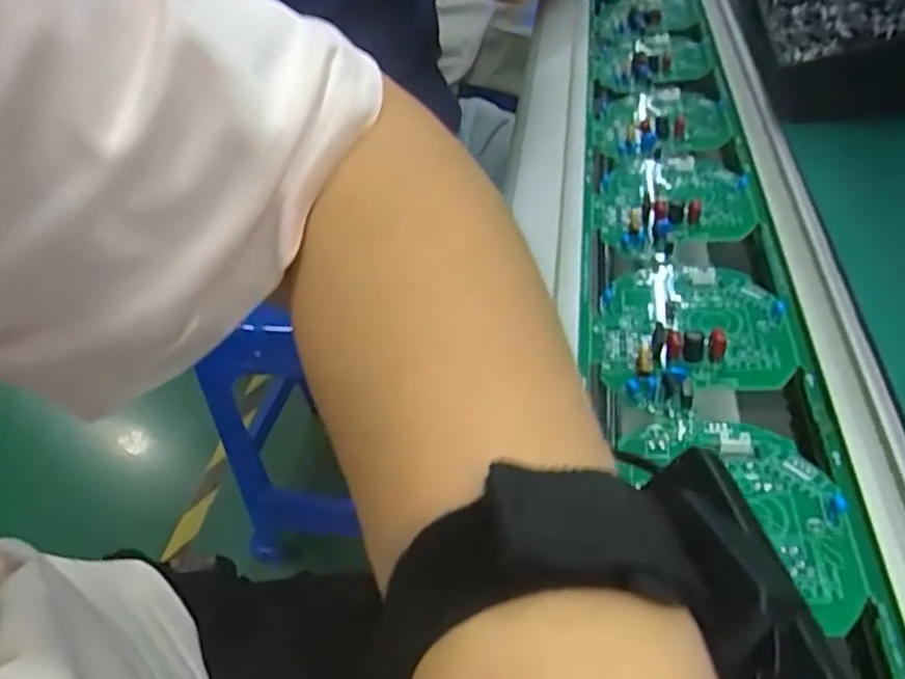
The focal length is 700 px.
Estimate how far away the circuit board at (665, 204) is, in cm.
40.0
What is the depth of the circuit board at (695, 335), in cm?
32.0
